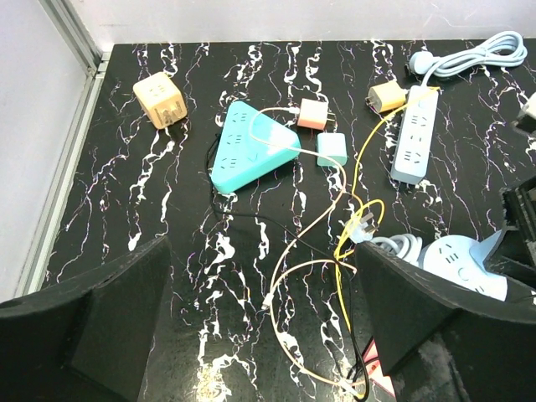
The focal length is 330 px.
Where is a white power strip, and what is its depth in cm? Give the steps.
Pixel: (410, 163)
Endpoints: (399, 131), (430, 138)
Apparent size = sqrt((430 - 399)^2 + (138 - 131)^2) = 32 px
Real size: about 4.6 cm
Depth = focal length * real size / apparent size = 330 * 4.6 / 32 = 47.4 cm
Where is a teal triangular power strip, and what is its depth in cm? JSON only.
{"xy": [243, 159], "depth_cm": 45.6}
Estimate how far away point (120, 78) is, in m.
0.58
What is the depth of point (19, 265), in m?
0.46
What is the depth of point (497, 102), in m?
0.55
